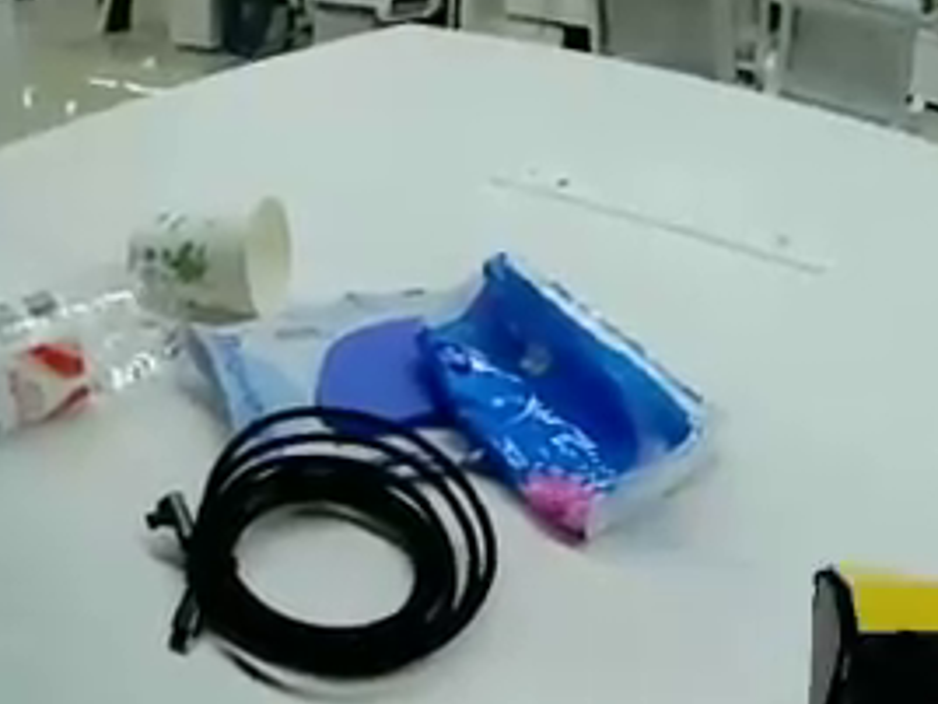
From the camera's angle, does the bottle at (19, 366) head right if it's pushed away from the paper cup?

No

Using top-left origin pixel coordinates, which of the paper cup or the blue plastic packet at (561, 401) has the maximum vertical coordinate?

The blue plastic packet

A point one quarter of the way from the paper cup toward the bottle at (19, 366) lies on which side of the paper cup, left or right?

Left

